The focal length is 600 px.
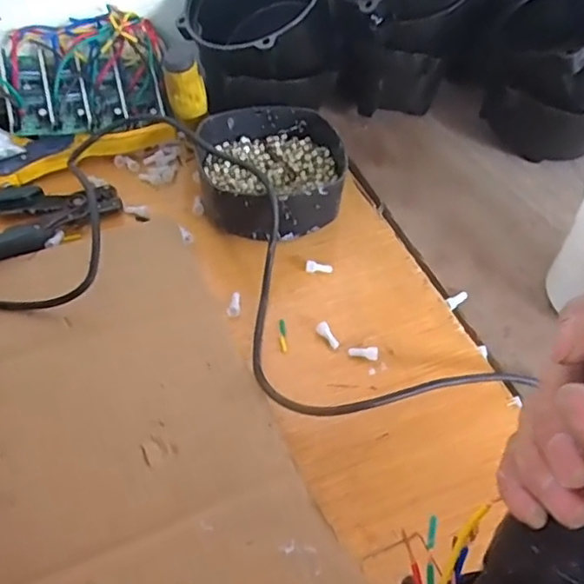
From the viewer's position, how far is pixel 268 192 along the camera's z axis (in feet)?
1.438

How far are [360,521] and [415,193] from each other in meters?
0.306

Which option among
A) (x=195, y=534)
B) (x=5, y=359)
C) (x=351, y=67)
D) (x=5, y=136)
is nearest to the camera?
(x=195, y=534)

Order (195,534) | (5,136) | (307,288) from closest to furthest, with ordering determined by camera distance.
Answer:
(195,534) → (307,288) → (5,136)

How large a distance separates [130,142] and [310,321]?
249 mm

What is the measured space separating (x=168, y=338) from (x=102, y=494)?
4.45 inches

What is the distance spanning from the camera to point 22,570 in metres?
0.307

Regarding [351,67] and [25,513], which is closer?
[25,513]

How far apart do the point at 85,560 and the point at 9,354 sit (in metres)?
0.155

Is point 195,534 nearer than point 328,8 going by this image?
Yes

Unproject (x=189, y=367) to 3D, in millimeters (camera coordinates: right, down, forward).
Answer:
(-68, 50, 396)

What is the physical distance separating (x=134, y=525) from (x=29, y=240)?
0.810 feet

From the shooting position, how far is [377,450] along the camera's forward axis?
36.6cm

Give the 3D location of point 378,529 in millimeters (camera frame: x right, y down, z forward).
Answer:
(49, 134, 338)

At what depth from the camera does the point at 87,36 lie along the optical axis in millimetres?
553

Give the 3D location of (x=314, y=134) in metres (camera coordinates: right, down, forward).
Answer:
(0.020, -0.139, 0.529)

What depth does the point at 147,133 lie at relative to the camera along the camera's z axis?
21.47 inches

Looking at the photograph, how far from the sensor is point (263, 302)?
1.443 ft

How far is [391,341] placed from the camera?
423 mm

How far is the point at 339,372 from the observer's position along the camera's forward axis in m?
0.406

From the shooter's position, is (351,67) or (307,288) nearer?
(307,288)

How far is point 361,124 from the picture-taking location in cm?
60.7

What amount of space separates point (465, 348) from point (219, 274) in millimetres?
189
